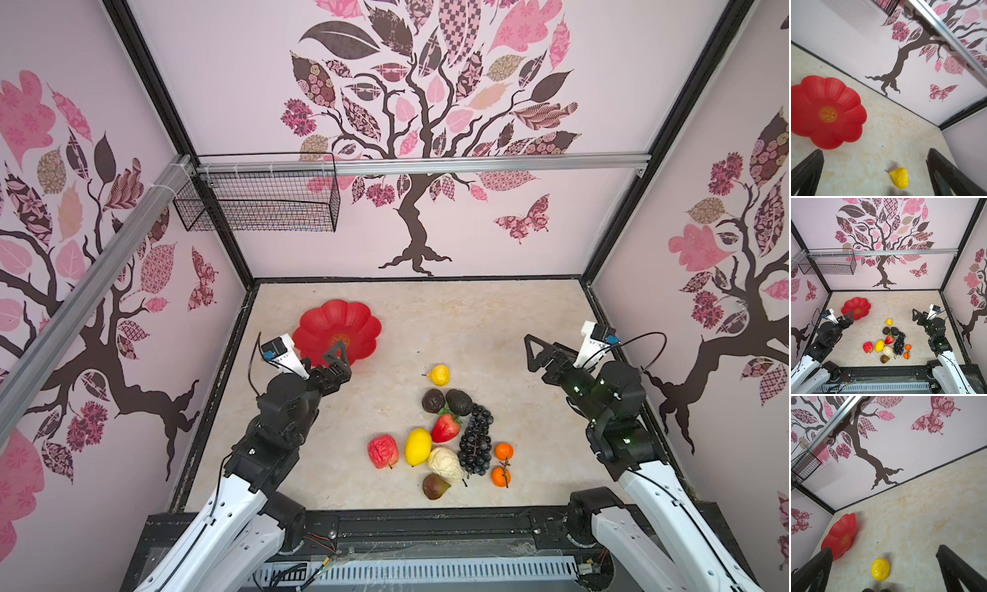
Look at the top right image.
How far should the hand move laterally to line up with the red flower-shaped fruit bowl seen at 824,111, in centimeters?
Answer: left 17 centimeters
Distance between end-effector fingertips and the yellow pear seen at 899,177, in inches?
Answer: 13 inches
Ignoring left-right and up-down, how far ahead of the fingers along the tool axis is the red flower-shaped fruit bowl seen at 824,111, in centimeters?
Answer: 25 centimeters
